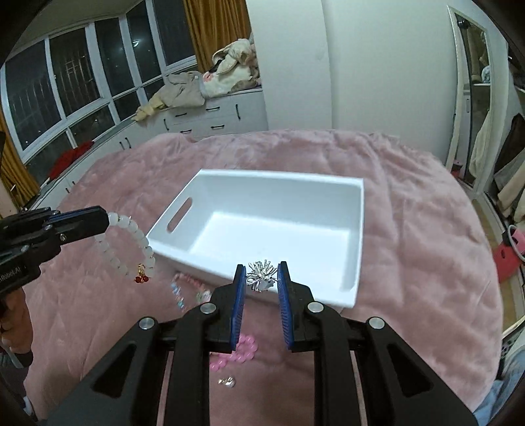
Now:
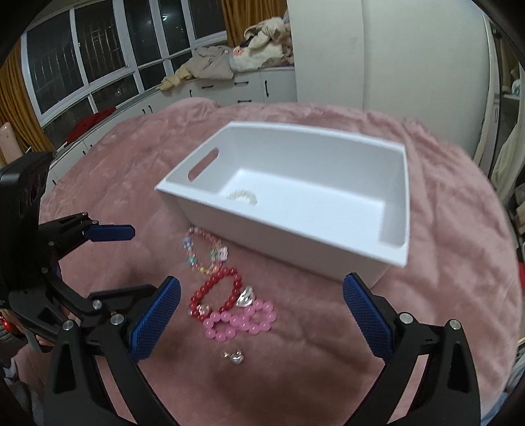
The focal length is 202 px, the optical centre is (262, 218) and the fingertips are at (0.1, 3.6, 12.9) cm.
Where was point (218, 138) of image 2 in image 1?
[190, 187]
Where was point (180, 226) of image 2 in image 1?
[166, 273]
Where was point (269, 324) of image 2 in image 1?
[252, 353]
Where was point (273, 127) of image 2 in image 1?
[239, 174]
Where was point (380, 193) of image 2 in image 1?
[344, 223]
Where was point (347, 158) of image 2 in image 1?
[309, 197]
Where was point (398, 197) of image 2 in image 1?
[356, 231]
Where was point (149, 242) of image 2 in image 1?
[141, 288]
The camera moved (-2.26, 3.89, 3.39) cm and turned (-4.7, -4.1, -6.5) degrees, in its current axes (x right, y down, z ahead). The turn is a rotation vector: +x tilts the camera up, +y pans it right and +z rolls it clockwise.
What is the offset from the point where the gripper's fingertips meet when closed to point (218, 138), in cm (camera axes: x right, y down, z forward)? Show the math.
Same point in image 1: (190, 187)
Lens distortion: too large to triangulate
Estimated depth: about 31.7 cm
Right of the camera: about -7.4 cm
Down from the camera: about -13.5 cm
From the fingertips = (right, down, depth) - fingertips = (-7.4, -13.5, 31.7) - (0.1, 3.6, 12.9) = (-7.5, -17.1, 18.8) cm
Between the fingers? no
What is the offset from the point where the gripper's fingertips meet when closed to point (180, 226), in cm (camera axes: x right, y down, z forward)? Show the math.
Same point in image 1: (166, 273)
Lens distortion: too large to triangulate
Estimated depth: about 30.6 cm
Right of the camera: about -13.1 cm
Down from the camera: about 1.4 cm
From the fingertips = (right, down, depth) - fingertips = (-13.1, 1.4, 30.6) - (0.1, 3.6, 12.9) = (-13.2, -2.2, 17.7) cm
Between the fingers? no
